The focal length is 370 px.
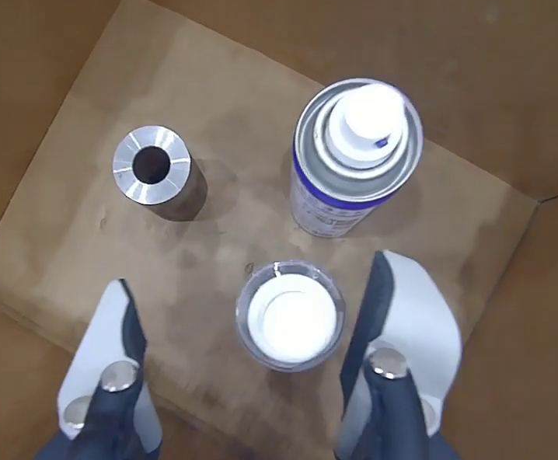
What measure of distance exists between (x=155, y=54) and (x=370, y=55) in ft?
0.461

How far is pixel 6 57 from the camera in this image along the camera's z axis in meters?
0.192

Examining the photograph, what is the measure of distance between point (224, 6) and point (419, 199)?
0.158m

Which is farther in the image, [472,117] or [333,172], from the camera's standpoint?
[472,117]

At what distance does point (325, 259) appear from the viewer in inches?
9.05

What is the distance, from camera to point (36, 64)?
212 millimetres

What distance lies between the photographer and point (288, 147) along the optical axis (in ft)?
0.783

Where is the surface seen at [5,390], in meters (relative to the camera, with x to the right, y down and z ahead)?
(-0.132, 0.078, 0.169)

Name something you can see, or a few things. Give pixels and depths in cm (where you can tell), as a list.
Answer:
- metal cylinder (155,172): 19.5 cm
- upright spray can (357,157): 11.9 cm
- white lid (292,324)

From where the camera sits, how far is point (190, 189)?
7.74 inches

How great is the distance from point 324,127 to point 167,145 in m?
0.090

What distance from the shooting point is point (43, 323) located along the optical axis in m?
0.232

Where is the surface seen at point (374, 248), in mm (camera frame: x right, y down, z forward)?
(56, 14, 230)

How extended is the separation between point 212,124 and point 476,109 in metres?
0.148

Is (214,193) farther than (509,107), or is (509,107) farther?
(214,193)

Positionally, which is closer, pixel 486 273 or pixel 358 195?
pixel 358 195

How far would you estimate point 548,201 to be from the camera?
8.65 inches

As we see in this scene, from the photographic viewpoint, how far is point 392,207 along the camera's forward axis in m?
0.232
